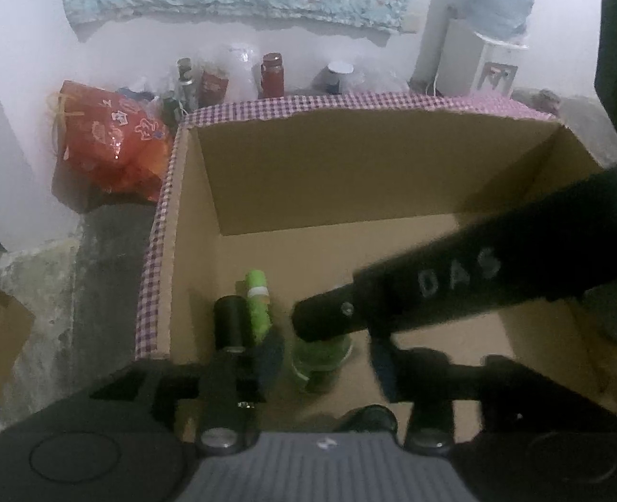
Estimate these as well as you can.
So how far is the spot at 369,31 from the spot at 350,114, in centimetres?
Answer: 123.0
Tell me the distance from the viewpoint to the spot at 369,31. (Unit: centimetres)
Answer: 118.5
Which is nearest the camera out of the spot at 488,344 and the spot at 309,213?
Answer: spot at 488,344
